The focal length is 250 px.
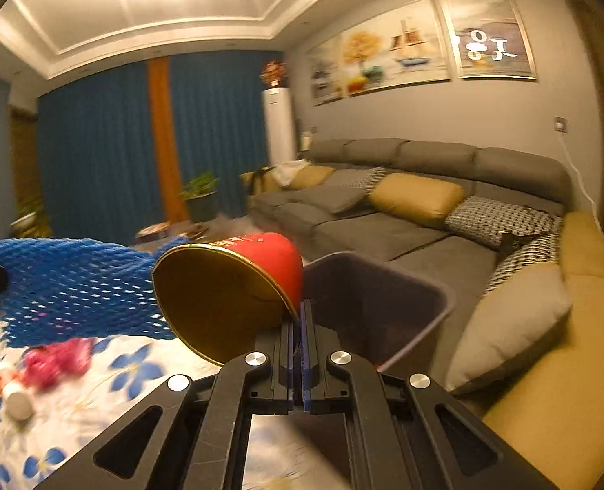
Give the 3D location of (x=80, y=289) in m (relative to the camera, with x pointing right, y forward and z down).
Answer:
(-0.138, 0.111, 0.027)

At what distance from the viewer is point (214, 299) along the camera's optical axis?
14.2cm

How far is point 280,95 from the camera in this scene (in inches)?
111.02

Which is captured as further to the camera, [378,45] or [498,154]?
[378,45]

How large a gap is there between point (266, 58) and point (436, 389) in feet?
12.781

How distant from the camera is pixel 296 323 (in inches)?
4.05

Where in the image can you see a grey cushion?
(514,320)

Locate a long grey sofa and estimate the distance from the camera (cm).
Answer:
(399,222), 147.9 cm

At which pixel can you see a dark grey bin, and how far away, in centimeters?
[375,304], 37.1 centimeters

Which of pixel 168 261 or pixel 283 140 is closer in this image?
pixel 168 261

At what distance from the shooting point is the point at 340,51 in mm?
2069

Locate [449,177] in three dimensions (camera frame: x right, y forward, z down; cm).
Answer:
(98.5, 143.6, -45.1)

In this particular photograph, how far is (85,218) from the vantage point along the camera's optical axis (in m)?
2.245

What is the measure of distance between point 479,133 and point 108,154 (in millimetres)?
3666

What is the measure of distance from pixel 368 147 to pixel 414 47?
1014mm

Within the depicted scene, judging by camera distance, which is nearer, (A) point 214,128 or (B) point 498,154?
(B) point 498,154

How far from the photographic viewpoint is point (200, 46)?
2229 millimetres

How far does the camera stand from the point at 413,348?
0.659 ft

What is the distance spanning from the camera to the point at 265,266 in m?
0.105

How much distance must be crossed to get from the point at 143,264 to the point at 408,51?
7.444 ft

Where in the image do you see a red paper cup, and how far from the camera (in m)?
[232,292], 0.151 m
